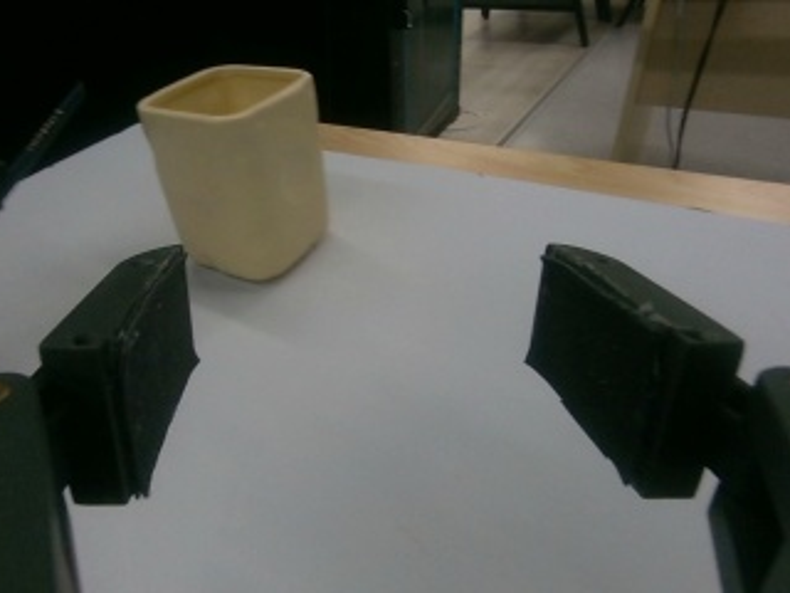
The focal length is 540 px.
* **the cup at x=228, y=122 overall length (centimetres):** 14
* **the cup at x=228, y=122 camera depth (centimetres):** 27
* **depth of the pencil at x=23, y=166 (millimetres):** 250
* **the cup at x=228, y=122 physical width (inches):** 4
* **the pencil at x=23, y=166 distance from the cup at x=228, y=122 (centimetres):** 10
